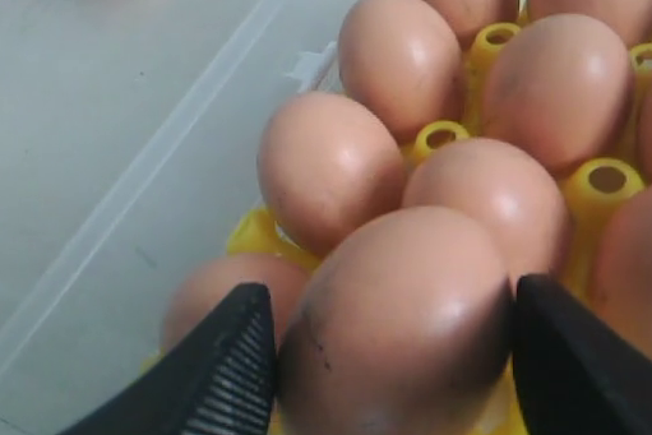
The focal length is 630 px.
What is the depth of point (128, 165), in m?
0.280
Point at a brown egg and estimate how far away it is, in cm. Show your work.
Location: (385, 382)
Opposite edges: (282, 344), (508, 344)
Size in the image = 508 - 282 = 226 px
Actual size ≈ 4.0 cm
Distance = focal length · actual size / size in the image = 630 · 4.0 / 226 = 11.2 cm
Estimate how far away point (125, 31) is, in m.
0.346
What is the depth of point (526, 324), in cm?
10.8
